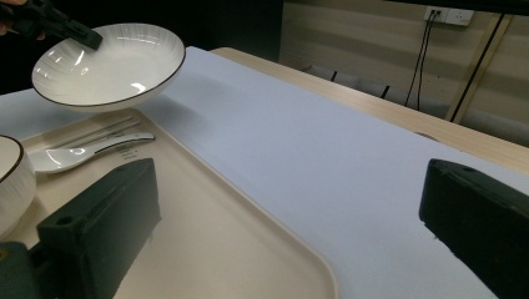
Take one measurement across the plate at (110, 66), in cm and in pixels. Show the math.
True size ≈ 18.5 cm
Edge pixels: (34, 87), (185, 49)
Size in pixels = √((185 − 34)² + (87 − 49)²) = 156 px
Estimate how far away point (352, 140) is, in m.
0.341
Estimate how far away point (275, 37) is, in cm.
141.3
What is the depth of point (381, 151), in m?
0.322
